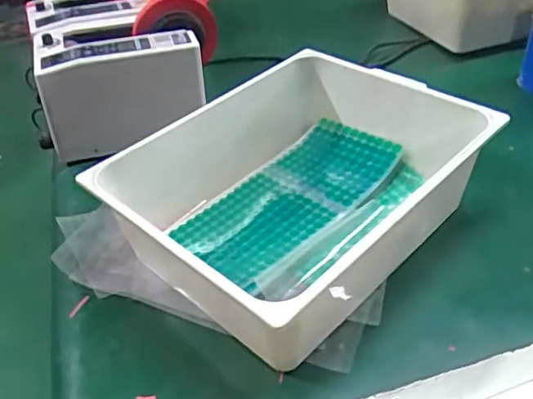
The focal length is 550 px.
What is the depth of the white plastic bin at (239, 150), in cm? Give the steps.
Endpoints: (257, 357), (505, 114)
True size ≈ 37.7 cm
Apparent size = √((505 - 257)² + (357 - 114)²) = 347 px
Depth = focal length × true size / apparent size = 550 × 37.7 / 347 = 59.8 cm
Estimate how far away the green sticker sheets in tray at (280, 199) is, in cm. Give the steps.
Endpoints: (220, 274), (400, 143)
True size ≈ 26.2 cm
Apparent size = √((400 - 220)² + (274 - 143)²) = 223 px
Depth = focal length × true size / apparent size = 550 × 26.2 / 223 = 64.6 cm
